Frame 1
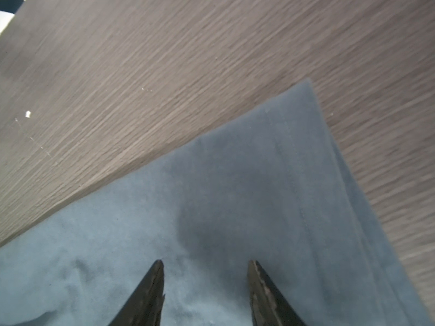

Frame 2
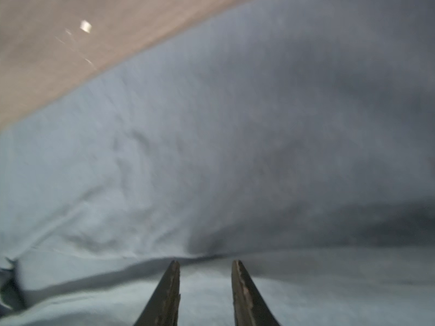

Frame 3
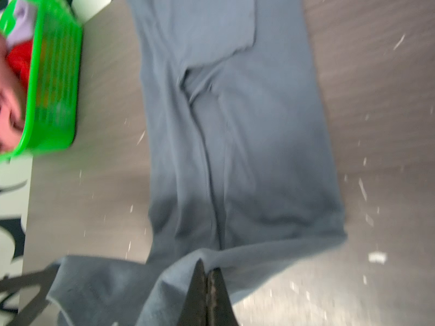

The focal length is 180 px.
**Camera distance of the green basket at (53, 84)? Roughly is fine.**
36 cm

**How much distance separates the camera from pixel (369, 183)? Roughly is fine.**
18 cm

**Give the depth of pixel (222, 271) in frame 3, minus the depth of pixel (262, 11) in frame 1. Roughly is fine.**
-3 cm

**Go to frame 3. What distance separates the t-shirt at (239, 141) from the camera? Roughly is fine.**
23 cm

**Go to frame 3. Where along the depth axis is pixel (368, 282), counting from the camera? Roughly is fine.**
17 cm

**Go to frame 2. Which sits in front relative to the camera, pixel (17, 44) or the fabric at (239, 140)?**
The fabric at (239, 140)

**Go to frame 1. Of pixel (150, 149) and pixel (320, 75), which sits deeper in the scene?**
Pixel (150, 149)

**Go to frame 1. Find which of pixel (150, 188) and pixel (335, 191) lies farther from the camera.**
Pixel (150, 188)

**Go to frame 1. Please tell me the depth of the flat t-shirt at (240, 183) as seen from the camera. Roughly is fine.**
11 cm

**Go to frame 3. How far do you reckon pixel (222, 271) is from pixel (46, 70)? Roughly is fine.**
49 cm

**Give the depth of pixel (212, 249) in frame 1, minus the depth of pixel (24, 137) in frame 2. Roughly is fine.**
-4 cm

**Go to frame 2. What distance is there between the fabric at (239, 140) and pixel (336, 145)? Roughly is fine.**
5 cm

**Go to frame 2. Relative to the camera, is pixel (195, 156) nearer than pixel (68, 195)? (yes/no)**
Yes

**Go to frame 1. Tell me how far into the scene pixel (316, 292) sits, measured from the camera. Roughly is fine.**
10 cm

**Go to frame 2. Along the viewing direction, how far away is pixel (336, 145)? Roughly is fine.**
9 cm

